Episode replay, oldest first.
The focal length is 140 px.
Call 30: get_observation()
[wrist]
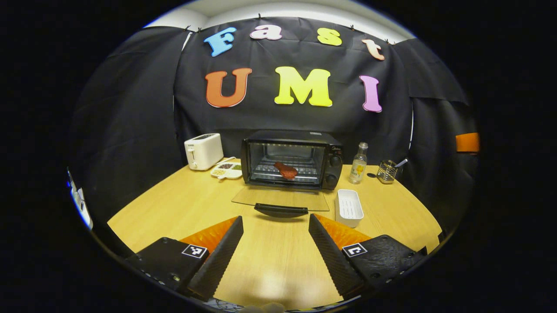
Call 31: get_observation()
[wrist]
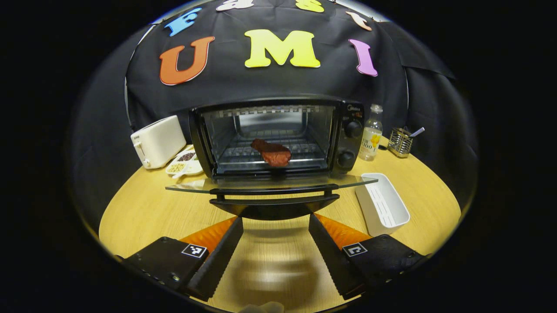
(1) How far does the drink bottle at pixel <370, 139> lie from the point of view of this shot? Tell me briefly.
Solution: The depth is 30.9 cm.
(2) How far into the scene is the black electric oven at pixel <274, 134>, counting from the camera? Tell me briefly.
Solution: About 41.9 cm.
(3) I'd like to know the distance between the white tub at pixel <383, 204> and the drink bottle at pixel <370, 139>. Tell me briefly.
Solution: It's about 20.1 cm.
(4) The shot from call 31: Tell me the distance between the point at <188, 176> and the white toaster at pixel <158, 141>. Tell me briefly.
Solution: Best guess: 18.1 cm.
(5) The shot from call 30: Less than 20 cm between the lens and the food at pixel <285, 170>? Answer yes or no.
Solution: No
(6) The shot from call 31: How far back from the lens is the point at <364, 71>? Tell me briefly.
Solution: 45.7 cm, roughly.
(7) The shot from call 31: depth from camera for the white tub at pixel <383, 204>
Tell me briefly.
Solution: It's roughly 19.6 cm from the lens.
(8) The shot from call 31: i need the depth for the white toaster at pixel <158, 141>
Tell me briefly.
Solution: Around 32.3 cm.
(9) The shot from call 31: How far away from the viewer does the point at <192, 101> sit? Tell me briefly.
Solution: Somewhere near 46.5 cm.
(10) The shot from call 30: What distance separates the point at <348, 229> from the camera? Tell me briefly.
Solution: Maybe 9.6 cm.
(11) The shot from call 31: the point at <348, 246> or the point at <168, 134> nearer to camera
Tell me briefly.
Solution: The point at <348, 246> sits closer.
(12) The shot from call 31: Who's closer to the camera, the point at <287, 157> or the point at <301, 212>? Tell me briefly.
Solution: Pretty sure it's the point at <301, 212>.
